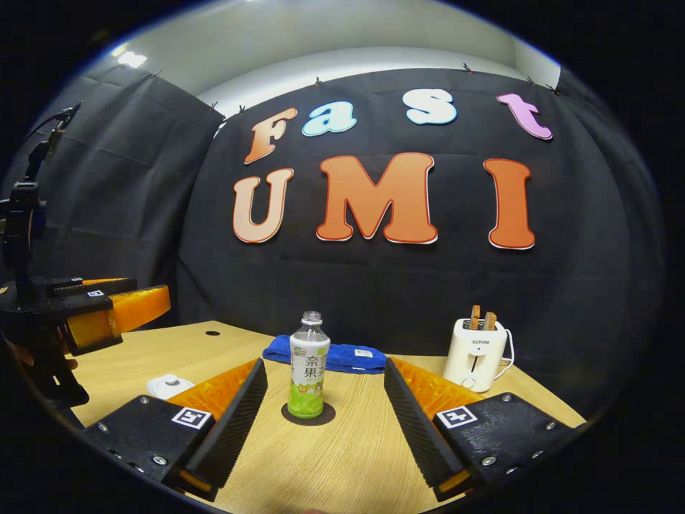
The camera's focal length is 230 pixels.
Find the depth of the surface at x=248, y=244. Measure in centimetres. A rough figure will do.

Around 76 centimetres

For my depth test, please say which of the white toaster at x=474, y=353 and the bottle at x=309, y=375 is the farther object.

The white toaster

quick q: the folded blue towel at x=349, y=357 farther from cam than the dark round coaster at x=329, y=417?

Yep

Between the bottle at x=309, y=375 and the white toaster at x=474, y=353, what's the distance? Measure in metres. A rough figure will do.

Around 0.29 metres

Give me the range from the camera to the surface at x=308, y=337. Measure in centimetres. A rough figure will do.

Around 27 centimetres

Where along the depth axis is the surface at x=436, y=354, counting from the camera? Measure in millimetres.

Around 544 millimetres

